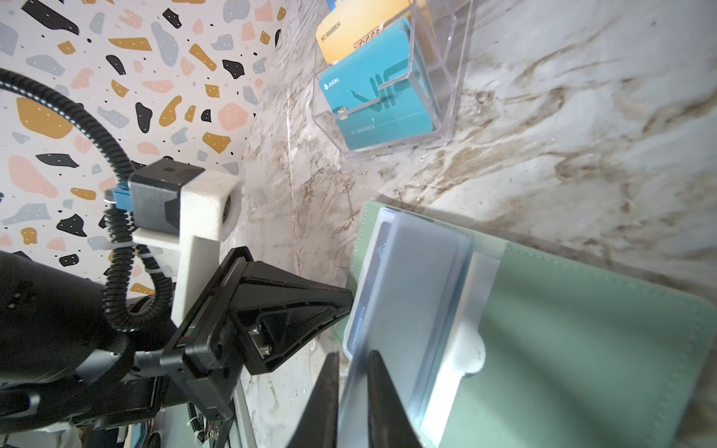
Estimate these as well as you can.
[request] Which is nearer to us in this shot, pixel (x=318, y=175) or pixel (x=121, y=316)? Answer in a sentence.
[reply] It's pixel (x=121, y=316).
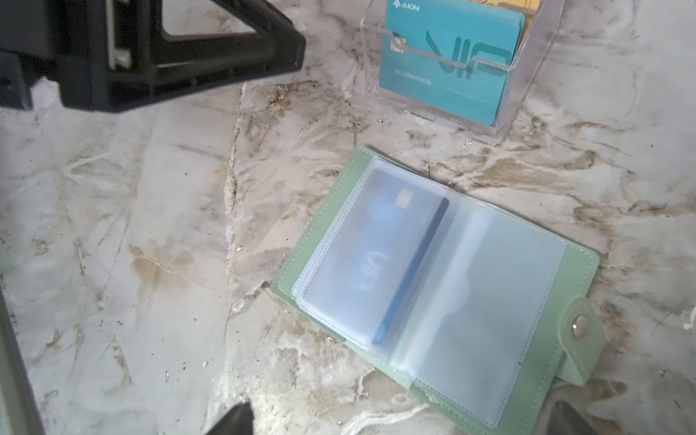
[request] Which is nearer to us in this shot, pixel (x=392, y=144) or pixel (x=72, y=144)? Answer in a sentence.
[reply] It's pixel (x=392, y=144).
